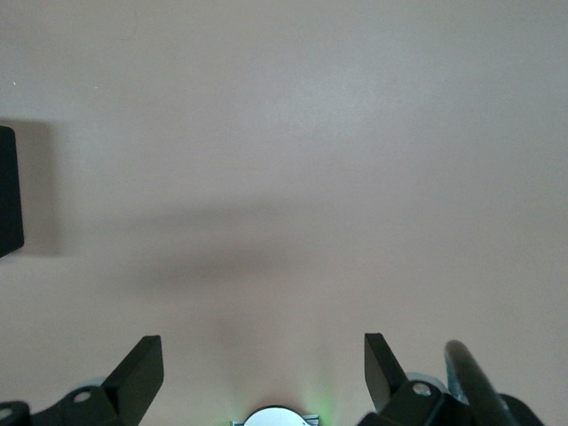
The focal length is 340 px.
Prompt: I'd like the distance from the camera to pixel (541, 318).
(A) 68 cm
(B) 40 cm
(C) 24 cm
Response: (A)

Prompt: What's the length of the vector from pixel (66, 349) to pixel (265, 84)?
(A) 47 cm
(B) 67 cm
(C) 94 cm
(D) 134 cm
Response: (B)

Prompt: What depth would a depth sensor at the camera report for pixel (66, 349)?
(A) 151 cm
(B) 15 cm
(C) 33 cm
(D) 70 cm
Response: (D)

